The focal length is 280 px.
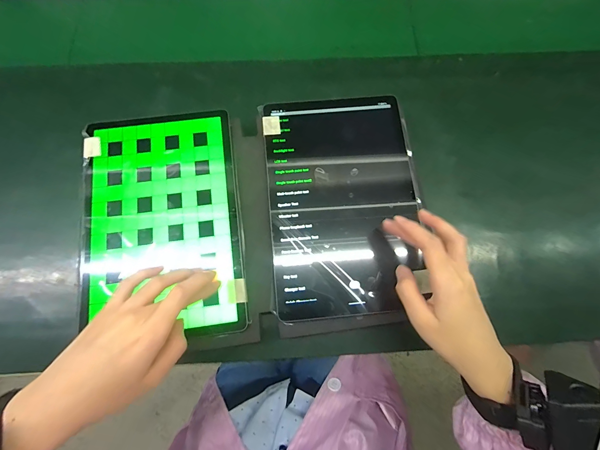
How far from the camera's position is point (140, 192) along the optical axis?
31.5cm

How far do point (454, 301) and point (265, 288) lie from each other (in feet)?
0.576

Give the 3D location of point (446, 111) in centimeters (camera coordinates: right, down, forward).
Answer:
(20.3, -15.8, 39.1)

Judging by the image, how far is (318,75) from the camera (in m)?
0.388

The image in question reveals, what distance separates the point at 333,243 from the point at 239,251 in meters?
0.102

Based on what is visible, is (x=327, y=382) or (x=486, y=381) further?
(x=327, y=382)

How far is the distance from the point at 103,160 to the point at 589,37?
0.680 meters

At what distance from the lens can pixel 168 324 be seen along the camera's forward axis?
0.219 metres

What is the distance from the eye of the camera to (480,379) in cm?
23.0

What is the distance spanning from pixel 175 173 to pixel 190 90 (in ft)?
0.451

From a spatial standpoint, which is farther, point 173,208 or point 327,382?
point 327,382

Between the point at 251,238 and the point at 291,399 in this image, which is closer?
the point at 251,238

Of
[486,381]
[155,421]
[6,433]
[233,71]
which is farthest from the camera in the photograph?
[155,421]

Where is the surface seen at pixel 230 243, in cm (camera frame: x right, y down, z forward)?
(-7.6, 2.0, 30.6)

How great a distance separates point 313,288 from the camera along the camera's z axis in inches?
11.74

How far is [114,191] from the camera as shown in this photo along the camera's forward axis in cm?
31.5

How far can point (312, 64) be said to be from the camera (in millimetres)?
394

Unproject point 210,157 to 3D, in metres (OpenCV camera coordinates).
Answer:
(-0.104, -0.078, 0.327)

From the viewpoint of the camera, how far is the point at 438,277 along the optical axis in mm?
229

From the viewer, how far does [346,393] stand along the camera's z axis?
0.406m

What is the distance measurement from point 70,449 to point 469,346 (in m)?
1.173

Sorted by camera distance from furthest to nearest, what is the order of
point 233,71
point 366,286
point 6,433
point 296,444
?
point 233,71
point 296,444
point 366,286
point 6,433

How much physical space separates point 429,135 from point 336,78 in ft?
0.479
